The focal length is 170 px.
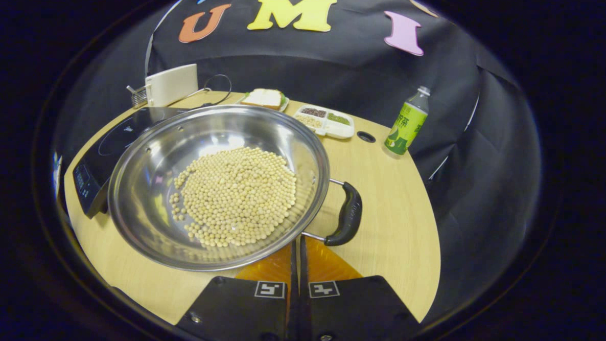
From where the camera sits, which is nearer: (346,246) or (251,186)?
(346,246)

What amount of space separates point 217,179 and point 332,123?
32.3 centimetres

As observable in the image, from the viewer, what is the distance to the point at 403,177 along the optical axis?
0.31m

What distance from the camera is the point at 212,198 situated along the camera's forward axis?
0.18m

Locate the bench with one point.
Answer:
[391, 226]

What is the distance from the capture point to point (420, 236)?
198 millimetres

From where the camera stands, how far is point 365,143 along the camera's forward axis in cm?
39.8

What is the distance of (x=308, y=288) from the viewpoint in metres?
0.06

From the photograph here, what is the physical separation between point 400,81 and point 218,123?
2.229 ft

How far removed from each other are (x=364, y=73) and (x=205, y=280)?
780 millimetres

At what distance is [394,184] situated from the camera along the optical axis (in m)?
0.29

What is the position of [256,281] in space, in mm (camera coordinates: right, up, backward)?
(-24, -66, -65)

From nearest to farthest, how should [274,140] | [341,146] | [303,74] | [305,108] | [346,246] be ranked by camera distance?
[346,246] < [274,140] < [341,146] < [305,108] < [303,74]

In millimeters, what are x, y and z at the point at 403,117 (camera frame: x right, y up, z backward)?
(230, 137, -304)

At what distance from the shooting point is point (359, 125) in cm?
48.3

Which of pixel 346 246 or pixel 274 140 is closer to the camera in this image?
pixel 346 246

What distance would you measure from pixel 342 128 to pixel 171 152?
384 millimetres

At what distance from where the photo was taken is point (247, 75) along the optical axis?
1.955 ft
